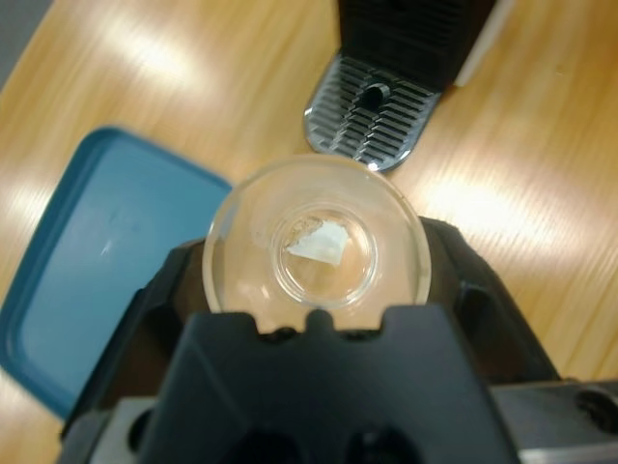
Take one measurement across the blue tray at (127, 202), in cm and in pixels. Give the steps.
True size: about 24.9 cm
Edge pixels: (32, 391), (164, 150)
Apparent size = sqrt((164 - 32)^2 + (391 - 150)^2) = 275 px
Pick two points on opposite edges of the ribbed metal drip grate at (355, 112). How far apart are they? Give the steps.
True size: about 8.0 cm
Edge pixels: (315, 96), (418, 138)
Apparent size = sqrt((418 - 315)^2 + (138 - 96)^2) = 111 px
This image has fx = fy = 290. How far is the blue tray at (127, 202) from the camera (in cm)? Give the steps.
Distance from the camera = focal length * true size / apparent size = 290 * 24.9 / 275 = 26.3 cm
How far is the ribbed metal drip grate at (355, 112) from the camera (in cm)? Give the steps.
Distance from the camera = focal length * true size / apparent size = 290 * 8.0 / 111 = 20.9 cm
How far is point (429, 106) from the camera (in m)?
0.199
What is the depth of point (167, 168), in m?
0.248
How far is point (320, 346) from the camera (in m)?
0.053
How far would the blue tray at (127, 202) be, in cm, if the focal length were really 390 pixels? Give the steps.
Distance from the camera = focal length * true size / apparent size = 390 * 24.9 / 275 = 35.3 cm
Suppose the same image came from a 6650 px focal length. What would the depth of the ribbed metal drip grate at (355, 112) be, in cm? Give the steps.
Distance from the camera = focal length * true size / apparent size = 6650 * 8.0 / 111 = 479.3 cm
